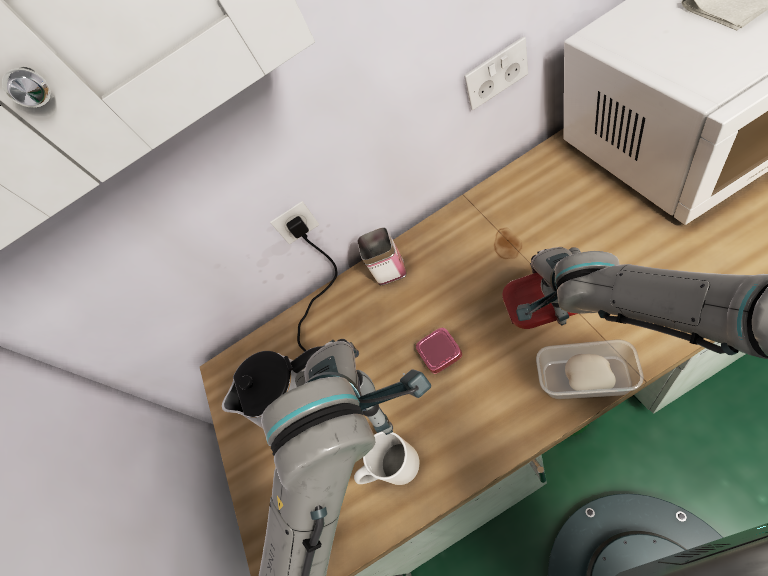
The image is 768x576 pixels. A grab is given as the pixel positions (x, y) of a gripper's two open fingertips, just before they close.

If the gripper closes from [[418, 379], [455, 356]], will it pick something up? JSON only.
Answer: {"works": false, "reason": "finger_hits_object"}

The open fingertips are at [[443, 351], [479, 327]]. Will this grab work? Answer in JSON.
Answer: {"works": false, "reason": "finger_hits_object"}

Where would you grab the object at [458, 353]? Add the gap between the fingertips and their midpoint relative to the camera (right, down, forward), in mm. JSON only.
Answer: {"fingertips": [[421, 363], [457, 339]], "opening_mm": 90, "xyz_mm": [116, 133, 917]}

